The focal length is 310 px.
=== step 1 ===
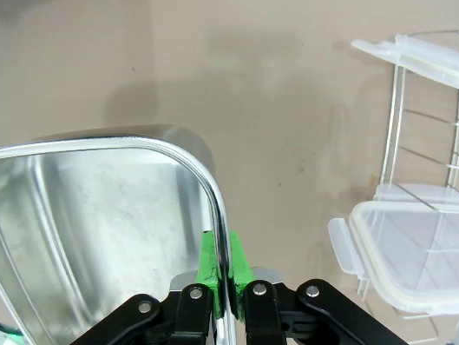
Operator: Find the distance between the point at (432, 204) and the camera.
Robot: ~311 millimetres.
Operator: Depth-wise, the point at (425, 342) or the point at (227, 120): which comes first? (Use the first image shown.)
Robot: The point at (227, 120).
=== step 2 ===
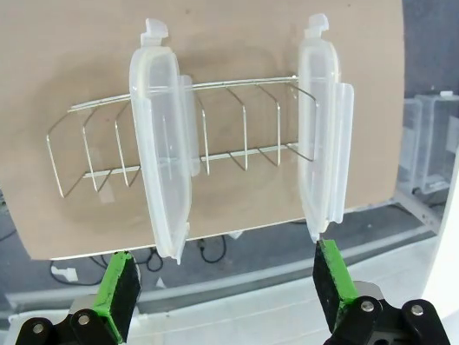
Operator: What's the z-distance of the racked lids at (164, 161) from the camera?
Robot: ~251 millimetres.
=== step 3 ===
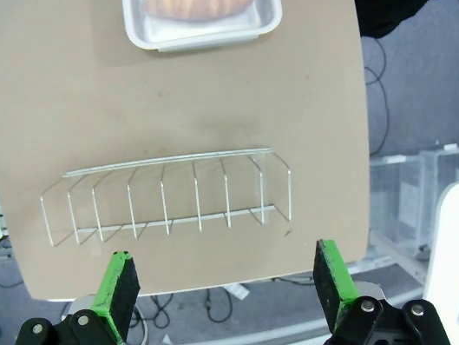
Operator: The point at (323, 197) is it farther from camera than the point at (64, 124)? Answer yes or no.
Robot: Yes.
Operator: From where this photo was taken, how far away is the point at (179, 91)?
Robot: ~419 millimetres.
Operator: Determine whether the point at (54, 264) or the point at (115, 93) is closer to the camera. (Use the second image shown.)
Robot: The point at (115, 93).
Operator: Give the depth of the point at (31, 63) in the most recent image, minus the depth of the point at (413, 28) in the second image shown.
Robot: -902 millimetres.
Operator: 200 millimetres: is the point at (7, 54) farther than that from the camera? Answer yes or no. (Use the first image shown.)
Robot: Yes.
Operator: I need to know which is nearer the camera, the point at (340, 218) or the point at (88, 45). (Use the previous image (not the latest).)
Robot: The point at (340, 218).
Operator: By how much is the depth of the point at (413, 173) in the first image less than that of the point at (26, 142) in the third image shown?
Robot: 96 millimetres.
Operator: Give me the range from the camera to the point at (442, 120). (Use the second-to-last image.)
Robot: ~1509 millimetres.
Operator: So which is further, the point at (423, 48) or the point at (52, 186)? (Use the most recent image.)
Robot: The point at (423, 48).
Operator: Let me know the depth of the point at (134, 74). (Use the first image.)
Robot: ~296 millimetres.
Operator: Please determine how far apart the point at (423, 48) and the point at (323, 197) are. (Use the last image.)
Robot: ~1436 millimetres.
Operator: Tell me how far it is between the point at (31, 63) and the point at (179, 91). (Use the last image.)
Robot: ~234 millimetres.
